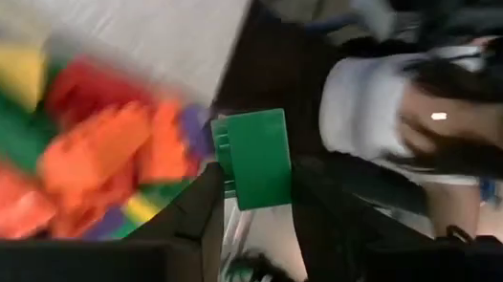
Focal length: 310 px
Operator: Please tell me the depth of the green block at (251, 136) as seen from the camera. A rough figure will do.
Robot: The green block at (251, 136) appears at a camera distance of 0.10 m.
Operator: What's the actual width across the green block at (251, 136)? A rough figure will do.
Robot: The width across the green block at (251, 136) works out to 0.02 m.
